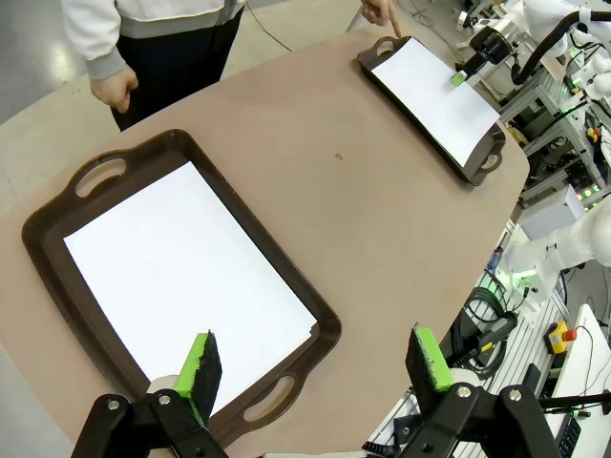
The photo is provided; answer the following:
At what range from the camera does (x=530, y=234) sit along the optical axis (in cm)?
216.1

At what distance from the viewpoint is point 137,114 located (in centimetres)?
66.6

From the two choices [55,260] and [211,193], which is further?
[211,193]

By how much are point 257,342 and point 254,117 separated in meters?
0.365

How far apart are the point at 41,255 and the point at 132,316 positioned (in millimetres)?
157

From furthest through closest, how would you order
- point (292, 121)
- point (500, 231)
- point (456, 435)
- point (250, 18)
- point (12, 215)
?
point (250, 18)
point (500, 231)
point (292, 121)
point (12, 215)
point (456, 435)

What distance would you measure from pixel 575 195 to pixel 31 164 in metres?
3.236

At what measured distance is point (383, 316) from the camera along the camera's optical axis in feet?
1.747

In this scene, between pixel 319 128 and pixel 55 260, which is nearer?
pixel 55 260

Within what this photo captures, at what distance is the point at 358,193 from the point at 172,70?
44.0cm

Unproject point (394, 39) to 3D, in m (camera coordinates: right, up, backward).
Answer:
(0.214, 0.519, -0.757)

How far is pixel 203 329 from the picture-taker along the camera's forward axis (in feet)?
1.383

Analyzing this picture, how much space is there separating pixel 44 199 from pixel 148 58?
13.13 inches

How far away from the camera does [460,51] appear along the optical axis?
117.15 inches

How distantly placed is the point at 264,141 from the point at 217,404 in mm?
406

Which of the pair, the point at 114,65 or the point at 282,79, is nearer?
the point at 114,65

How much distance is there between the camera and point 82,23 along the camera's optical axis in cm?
35.1

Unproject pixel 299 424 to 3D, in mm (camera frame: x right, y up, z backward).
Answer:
(-16, -251, -430)

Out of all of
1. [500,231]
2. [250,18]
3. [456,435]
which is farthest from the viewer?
[250,18]

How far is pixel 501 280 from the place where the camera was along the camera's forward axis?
0.873 meters

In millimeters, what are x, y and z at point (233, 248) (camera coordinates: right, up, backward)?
(-108, -8, -471)

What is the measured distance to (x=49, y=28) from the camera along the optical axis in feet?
4.634

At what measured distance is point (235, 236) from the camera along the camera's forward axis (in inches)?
18.79
